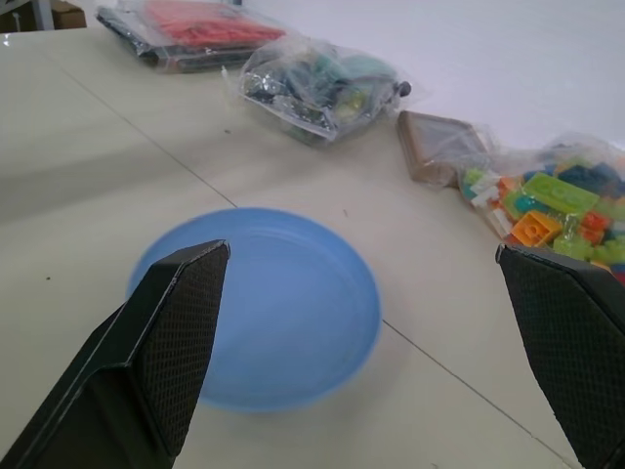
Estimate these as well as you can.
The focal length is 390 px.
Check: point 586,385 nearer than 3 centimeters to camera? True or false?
False.
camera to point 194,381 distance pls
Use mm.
About 77 millimeters.
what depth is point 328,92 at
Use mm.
About 528 millimeters.
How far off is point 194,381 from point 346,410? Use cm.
About 20.9 centimeters.
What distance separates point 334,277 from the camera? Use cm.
About 33.8 centimeters.
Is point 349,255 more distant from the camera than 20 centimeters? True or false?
True.
